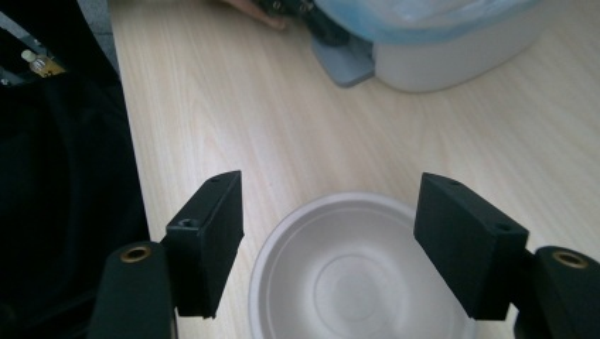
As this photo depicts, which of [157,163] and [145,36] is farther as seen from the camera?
[145,36]

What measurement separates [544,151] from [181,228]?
11.22 inches

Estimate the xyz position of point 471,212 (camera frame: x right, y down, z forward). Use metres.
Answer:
(0.042, 0.011, 0.075)

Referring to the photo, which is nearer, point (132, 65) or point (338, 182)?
point (338, 182)

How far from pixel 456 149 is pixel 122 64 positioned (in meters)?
0.335

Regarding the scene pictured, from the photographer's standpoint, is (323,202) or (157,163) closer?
(323,202)

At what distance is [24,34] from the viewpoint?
1.278 meters

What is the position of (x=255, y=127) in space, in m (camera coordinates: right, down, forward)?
(-0.040, -0.038, 0.279)

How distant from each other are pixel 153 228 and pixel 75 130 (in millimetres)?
164

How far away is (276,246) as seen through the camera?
0.200m

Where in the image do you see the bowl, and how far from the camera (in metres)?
(354, 276), 0.228 metres

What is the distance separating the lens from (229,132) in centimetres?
28.0

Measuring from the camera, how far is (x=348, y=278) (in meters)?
0.228

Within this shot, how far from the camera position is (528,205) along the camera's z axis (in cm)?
23.2

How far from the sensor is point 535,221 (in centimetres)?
22.8

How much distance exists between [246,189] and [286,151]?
0.155ft

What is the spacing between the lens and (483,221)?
0.234 ft

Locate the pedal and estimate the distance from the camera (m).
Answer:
(343, 64), 0.277 m

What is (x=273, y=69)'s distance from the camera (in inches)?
11.74
